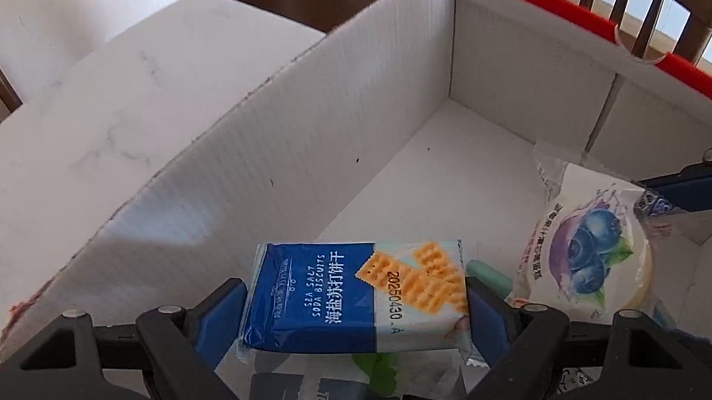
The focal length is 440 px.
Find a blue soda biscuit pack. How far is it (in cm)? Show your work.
Location: (316, 297)
Opposite edges: (247, 299), (465, 295)
Apparent size = √((465 - 247)² + (299 - 295)²) = 218 px
Physical size ≈ 7.1 cm
Depth = focal length · physical size / apparent size = 440 · 7.1 / 218 = 14.3 cm
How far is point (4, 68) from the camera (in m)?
0.77
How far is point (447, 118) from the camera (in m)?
0.27
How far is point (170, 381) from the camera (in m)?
0.07
